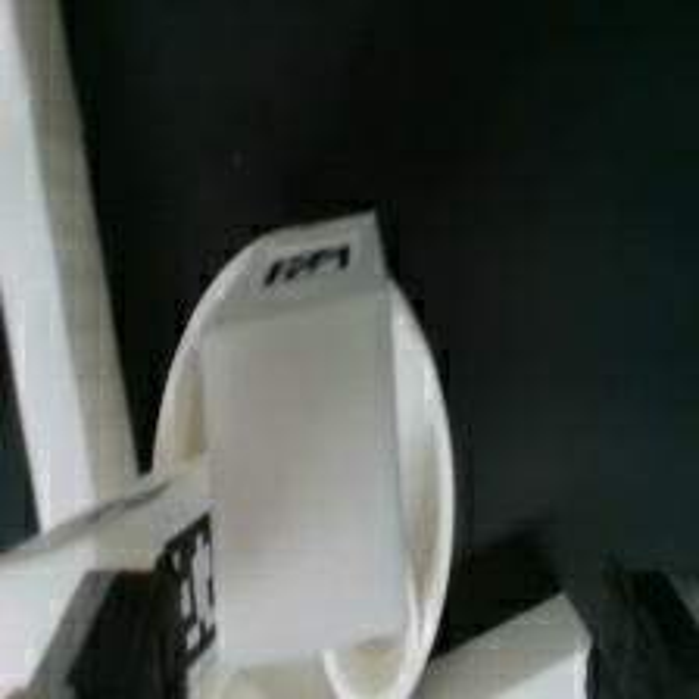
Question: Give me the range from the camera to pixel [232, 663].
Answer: It's about 9.0cm away.

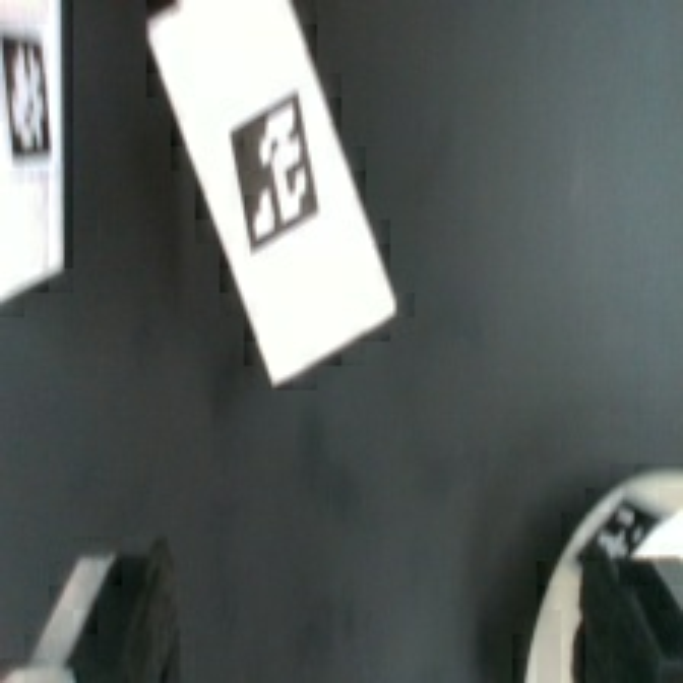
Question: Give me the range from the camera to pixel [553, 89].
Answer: It's about 16.7cm away.

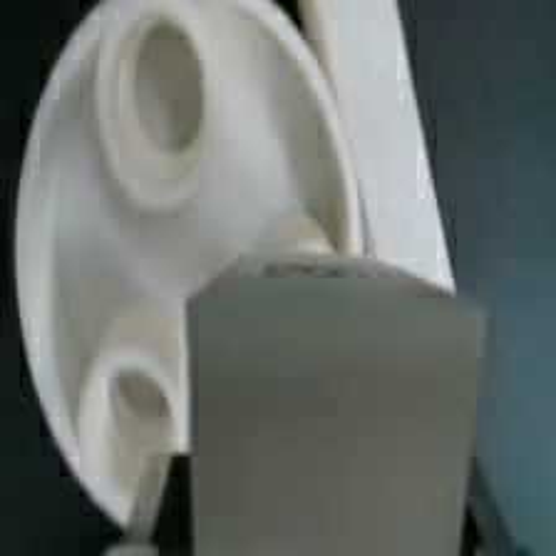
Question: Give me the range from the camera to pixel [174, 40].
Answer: It's about 12.8cm away.

